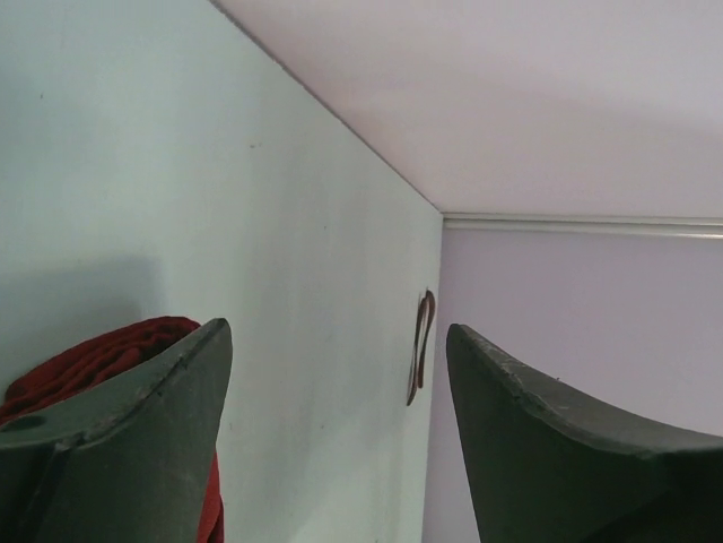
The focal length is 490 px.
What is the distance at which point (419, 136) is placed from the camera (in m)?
0.43

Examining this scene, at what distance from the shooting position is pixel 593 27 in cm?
24.3

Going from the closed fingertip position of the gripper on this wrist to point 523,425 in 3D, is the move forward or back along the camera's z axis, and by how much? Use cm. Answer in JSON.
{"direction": "back", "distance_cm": 6.2}

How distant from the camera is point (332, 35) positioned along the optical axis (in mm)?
253

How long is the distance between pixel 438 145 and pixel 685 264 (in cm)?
64.3

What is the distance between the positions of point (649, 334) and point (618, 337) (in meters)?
0.05

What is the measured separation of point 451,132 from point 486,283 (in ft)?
1.89

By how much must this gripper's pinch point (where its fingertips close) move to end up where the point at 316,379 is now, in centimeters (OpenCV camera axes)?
(-2.8, 6.4, 22.1)

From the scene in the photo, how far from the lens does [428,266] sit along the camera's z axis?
0.82 m

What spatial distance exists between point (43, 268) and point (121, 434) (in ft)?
0.33

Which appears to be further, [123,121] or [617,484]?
[123,121]

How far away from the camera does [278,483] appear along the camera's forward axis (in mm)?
317

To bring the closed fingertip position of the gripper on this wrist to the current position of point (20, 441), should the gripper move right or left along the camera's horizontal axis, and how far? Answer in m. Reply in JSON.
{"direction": "left", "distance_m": 0.034}

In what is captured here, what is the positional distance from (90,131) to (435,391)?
2.920 feet

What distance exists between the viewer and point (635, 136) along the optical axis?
422 mm

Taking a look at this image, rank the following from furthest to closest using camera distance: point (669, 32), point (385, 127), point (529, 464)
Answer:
1. point (385, 127)
2. point (669, 32)
3. point (529, 464)

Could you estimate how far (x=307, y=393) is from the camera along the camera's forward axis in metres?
0.35

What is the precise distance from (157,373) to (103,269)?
3.53 inches

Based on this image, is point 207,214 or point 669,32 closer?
point 207,214

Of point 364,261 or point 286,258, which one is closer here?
point 286,258

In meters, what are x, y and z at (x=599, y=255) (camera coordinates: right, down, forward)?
(0.433, -0.030, 0.897)

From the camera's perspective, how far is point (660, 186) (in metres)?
0.61

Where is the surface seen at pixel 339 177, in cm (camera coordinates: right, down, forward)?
(-1.8, -7.6, 39.0)

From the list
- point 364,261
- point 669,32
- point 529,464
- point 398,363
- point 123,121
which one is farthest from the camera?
point 398,363

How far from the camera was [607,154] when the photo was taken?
1.564 feet

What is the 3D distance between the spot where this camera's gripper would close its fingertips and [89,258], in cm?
9.1

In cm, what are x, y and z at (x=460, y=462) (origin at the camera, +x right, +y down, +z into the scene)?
(19.4, 37.6, 96.0)
